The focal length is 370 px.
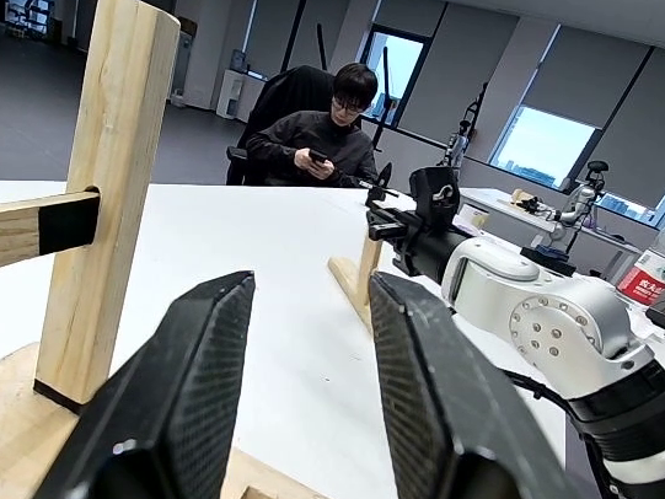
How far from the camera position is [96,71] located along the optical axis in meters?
0.18

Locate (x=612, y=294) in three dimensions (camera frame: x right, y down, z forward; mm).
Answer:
(179, 29, 245)

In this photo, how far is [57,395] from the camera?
20.3 centimetres

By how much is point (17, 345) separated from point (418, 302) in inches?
12.13

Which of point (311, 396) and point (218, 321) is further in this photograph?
point (311, 396)

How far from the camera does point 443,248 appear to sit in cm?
32.1

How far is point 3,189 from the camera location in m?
0.43

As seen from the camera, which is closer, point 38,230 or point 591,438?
point 38,230

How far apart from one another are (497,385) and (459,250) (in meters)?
0.25

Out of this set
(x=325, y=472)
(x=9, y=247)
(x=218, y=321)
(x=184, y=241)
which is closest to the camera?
(x=218, y=321)

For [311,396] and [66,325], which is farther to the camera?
[311,396]

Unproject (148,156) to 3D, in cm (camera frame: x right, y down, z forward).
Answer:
(-9.8, -4.9, 19.6)

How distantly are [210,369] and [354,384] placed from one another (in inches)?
12.52

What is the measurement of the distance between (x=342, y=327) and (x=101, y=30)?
14.01 inches

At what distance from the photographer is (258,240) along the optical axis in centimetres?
59.1

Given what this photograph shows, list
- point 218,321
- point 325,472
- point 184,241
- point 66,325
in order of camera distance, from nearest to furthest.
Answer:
point 218,321, point 66,325, point 325,472, point 184,241

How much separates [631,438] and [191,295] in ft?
0.87

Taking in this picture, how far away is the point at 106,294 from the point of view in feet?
0.64

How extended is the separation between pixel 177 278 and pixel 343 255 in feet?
1.06

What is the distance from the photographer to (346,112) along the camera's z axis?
5.320ft

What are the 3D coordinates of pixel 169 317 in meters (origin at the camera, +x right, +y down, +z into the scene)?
(-0.031, 0.013, 0.070)

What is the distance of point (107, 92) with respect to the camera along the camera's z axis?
18.1cm

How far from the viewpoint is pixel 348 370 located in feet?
1.23
